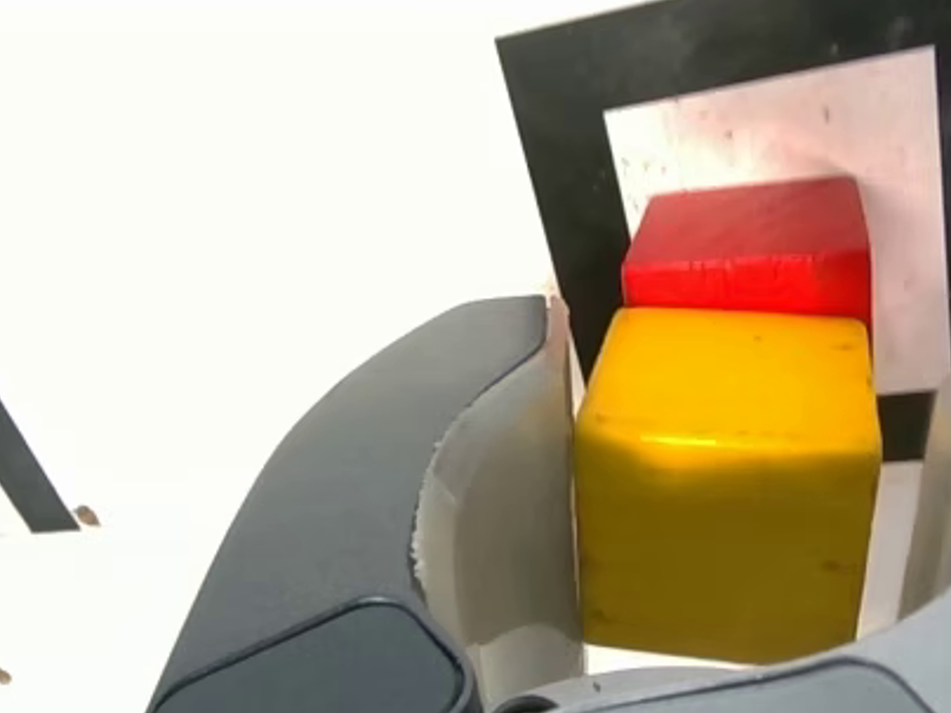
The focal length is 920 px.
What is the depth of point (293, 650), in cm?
7.2
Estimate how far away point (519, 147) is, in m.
0.189
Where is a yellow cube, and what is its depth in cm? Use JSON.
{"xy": [730, 427], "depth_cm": 11.6}
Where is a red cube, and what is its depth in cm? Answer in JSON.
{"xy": [782, 250], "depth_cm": 14.4}
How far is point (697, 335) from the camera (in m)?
0.136
